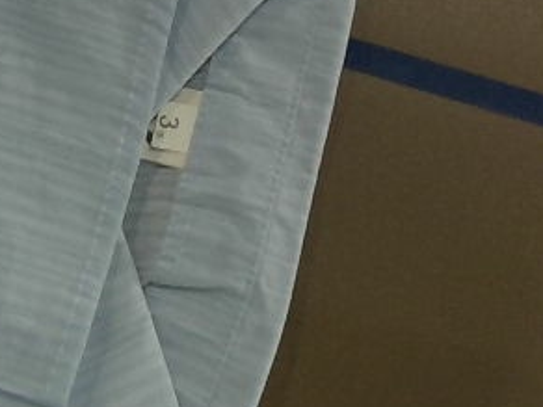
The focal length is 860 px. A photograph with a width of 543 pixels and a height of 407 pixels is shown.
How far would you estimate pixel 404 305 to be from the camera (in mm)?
267

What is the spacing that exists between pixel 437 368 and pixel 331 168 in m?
0.07

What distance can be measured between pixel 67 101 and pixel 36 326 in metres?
0.07

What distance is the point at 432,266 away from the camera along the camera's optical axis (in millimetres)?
269

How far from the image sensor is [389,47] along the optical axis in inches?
10.74

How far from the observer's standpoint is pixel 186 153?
0.867 feet

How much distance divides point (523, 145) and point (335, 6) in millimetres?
73

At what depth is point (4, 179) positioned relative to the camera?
25.9 cm

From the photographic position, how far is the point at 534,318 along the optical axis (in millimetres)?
270

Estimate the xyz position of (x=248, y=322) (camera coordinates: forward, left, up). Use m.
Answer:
(0.261, 0.007, -0.036)

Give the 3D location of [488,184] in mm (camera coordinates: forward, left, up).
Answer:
(272, -67, 6)

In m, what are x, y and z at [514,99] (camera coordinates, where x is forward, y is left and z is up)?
(0.275, -0.076, 0.033)

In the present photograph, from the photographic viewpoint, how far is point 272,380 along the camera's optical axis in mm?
262

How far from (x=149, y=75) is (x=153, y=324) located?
7.7 centimetres

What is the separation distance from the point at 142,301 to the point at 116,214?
28 millimetres

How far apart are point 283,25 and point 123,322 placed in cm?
10.4

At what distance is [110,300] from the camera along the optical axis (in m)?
0.26

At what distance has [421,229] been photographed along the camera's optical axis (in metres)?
0.27
